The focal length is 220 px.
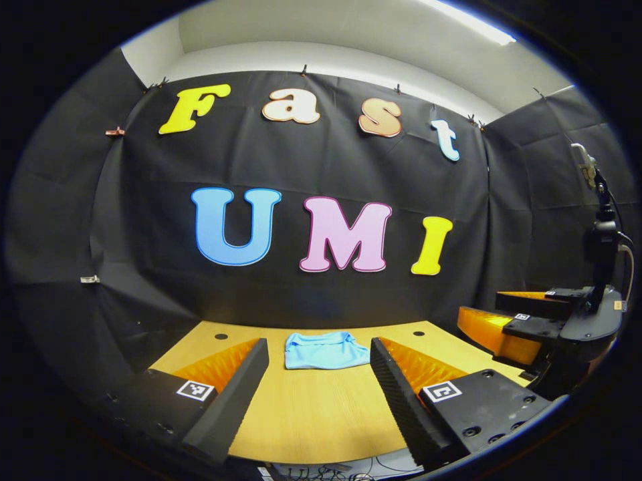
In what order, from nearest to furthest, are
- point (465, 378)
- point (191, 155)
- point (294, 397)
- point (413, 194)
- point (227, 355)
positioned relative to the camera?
point (465, 378) < point (227, 355) < point (294, 397) < point (191, 155) < point (413, 194)

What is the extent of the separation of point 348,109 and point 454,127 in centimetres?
62.3

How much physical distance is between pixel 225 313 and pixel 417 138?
4.074ft

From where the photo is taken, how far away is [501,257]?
78.7cm

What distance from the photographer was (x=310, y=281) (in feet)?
2.65

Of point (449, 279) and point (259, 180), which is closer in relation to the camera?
point (259, 180)

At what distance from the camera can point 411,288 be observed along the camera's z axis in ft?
2.93

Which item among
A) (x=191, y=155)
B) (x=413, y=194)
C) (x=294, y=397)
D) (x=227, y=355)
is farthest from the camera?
(x=413, y=194)

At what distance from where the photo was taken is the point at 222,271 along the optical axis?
0.74 metres

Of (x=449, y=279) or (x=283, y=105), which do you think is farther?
(x=449, y=279)

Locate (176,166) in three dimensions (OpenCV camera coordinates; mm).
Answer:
(-570, -335, 661)

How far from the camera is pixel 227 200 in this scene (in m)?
0.71

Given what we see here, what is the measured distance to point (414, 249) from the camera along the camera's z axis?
86.7 cm

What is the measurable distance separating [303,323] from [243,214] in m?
0.55

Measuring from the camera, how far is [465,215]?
0.88 m

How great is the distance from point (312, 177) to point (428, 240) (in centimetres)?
57.6

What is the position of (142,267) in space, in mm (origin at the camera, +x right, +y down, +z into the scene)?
(-722, 117, 638)

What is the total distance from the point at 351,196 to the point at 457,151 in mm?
680

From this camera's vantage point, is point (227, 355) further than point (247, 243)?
No

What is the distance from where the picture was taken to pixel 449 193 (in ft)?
2.85

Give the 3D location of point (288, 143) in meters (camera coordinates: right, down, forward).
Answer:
(-0.127, -0.424, 0.754)

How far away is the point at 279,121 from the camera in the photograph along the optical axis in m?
0.74

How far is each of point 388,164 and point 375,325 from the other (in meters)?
0.81
